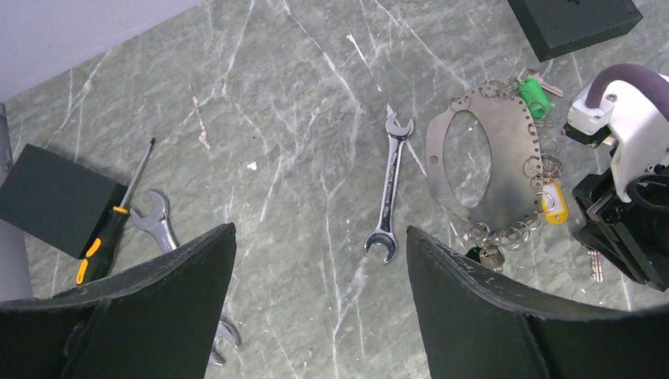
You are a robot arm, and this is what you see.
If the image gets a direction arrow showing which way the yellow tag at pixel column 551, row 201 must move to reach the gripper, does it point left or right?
Left.
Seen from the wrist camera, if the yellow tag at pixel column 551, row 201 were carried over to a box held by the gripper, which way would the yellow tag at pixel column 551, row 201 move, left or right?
Left.
